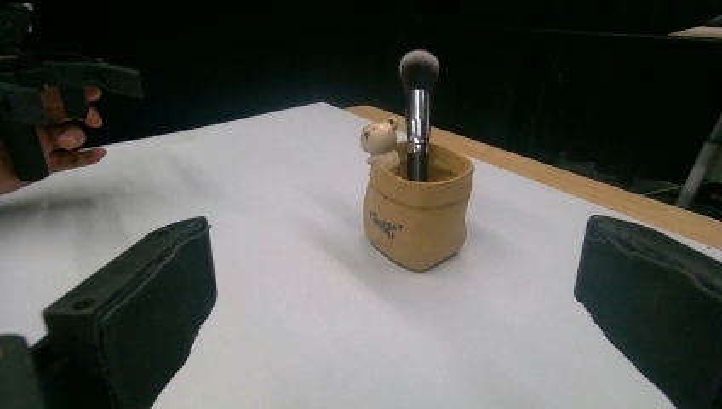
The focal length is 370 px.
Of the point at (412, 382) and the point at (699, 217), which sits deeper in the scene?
the point at (699, 217)

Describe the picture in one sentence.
A makeup brush stands in a tan, sack-shaped holder with a small bear figure on its rim, on a white tabletop between two dark gripper fingers, with a hand holding another black device at the left.

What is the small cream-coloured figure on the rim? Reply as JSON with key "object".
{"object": "bear figurine"}

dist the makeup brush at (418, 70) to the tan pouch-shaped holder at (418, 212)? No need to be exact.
12 cm

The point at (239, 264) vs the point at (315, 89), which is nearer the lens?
the point at (239, 264)

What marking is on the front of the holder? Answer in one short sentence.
It has small dark lettering on its front.

